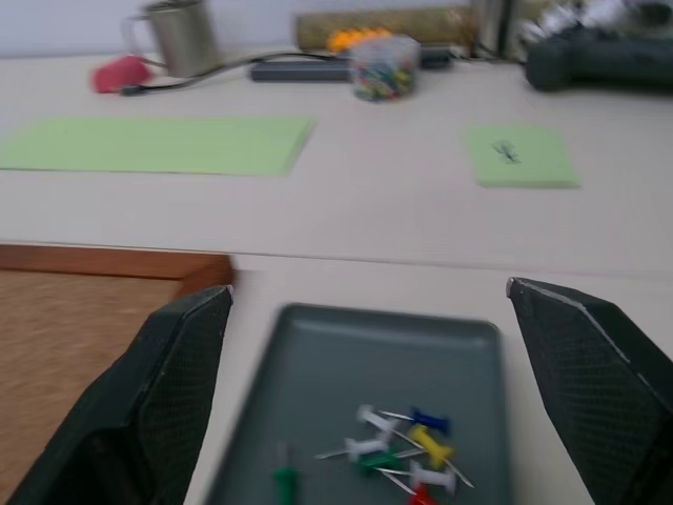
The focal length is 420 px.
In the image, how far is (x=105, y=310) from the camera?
194 mm

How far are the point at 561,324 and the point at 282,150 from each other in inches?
11.20

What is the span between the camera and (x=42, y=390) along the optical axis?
0.541 feet

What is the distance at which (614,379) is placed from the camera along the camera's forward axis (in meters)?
0.063

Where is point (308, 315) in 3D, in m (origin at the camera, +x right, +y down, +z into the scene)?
(-0.010, 0.029, 0.192)

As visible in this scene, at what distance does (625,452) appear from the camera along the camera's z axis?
0.062m

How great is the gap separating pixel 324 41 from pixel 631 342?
19.97 inches

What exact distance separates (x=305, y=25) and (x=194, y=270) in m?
0.400

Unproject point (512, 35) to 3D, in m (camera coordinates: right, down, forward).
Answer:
(0.192, -0.229, 0.425)

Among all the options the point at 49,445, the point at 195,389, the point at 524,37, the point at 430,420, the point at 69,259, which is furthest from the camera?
the point at 524,37

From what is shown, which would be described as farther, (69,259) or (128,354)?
(69,259)

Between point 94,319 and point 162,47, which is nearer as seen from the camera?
point 94,319

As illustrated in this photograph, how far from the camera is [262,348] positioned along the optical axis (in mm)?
179

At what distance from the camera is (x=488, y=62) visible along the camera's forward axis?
0.456 metres

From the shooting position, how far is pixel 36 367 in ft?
0.568

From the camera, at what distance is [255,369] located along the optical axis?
0.585ft

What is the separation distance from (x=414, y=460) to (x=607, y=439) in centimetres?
9.2
